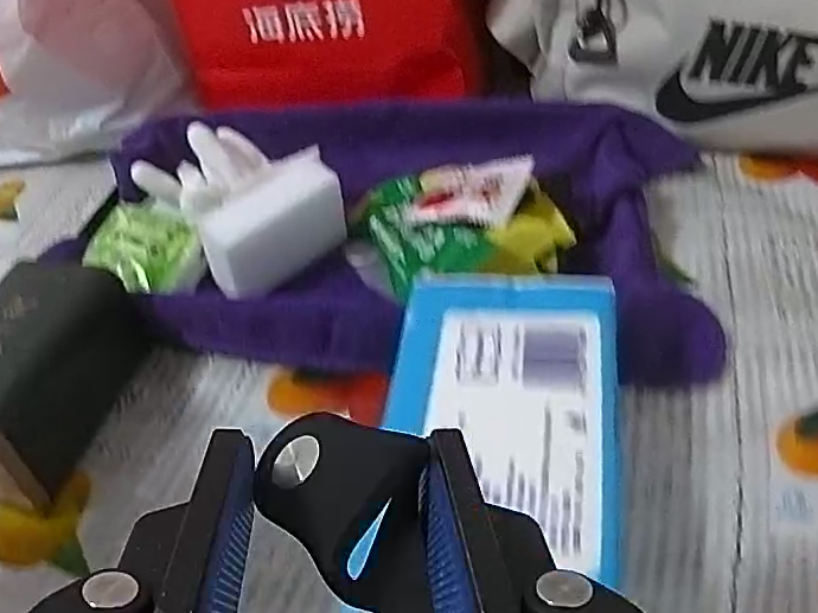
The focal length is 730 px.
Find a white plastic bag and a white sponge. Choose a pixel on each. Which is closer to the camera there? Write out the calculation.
White plastic bag: at (40, 59), depth ≈ 52.0 cm
White sponge: at (285, 221), depth ≈ 39.9 cm
Depths: 39.9 < 52.0
Closer: white sponge
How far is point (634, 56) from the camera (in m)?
0.436
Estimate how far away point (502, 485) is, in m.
0.232
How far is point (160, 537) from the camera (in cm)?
9.1
